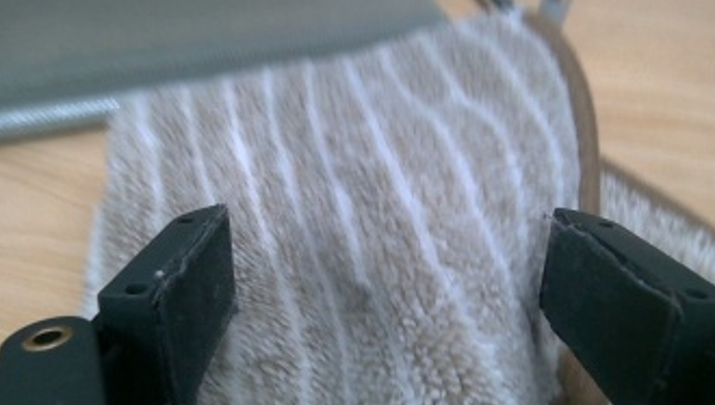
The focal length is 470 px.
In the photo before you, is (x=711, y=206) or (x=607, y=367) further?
(x=711, y=206)

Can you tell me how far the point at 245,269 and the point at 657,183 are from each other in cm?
14.4

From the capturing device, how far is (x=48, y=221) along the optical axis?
0.14 meters

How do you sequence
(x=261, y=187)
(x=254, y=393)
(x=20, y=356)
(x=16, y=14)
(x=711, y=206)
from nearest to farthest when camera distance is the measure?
(x=20, y=356)
(x=254, y=393)
(x=261, y=187)
(x=711, y=206)
(x=16, y=14)

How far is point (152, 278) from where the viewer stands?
0.07 m

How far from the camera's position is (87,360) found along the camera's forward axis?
0.185 ft

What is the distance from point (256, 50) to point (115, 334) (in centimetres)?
15.6

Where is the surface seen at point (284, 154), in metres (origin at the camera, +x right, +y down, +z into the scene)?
(-0.020, -0.013, 0.133)

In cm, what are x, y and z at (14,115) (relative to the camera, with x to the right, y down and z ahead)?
(-12.3, -3.1, 16.6)

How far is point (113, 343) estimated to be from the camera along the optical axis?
6.5cm

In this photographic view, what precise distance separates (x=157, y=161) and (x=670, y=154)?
17.8cm

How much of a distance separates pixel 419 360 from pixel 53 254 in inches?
4.39

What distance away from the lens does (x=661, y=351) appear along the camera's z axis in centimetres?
6.6

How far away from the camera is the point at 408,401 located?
0.08m

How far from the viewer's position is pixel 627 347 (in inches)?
2.88

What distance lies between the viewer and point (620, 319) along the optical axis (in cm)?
7.5

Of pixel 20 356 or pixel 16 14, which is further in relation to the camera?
pixel 16 14
